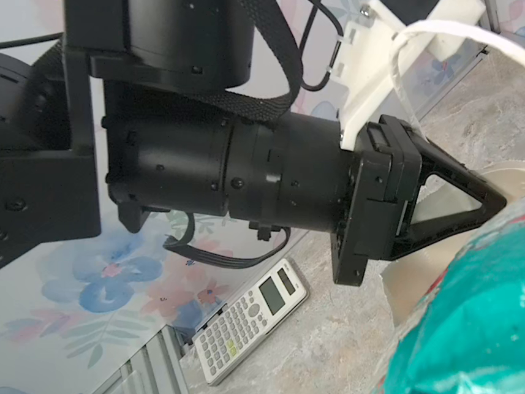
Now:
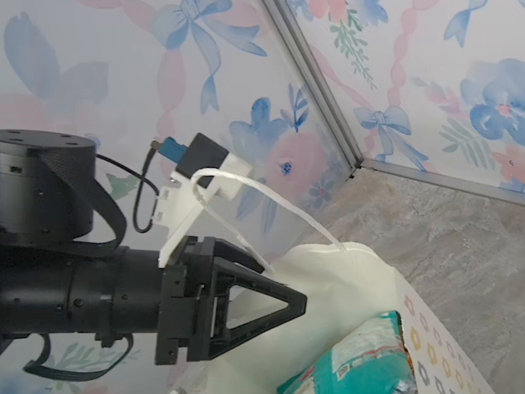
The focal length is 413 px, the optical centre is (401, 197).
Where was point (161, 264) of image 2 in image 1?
[346, 144]
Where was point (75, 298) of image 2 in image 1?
[233, 176]
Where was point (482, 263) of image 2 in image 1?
out of view
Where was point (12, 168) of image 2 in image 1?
out of view
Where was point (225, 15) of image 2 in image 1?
out of view
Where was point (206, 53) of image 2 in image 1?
out of view
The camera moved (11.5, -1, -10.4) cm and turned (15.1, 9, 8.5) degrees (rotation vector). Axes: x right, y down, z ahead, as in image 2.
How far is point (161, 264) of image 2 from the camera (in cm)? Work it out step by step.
In image 1: (346, 144)
Lens distortion: small
Without the rotation = (346, 144) rotated by (-15.1, -9, -8.5) degrees = (278, 267)
Shift in x = 278 - 161 = 117 px
Pixels from centre = 278 - 401 = -123 px
Depth = (focal length × move right - pixels from centre × move ahead) / shift = (413 × 11.5 - (-123) × (-10.4)) / 117 = (4749.5 - 1279.2) / 117 = 3470.3 / 117 = 29.7 cm
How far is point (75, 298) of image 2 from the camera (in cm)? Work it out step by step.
In image 1: (233, 176)
Lens distortion: small, but non-square pixels can throw off triangulation
Depth ≈ 27.4 cm
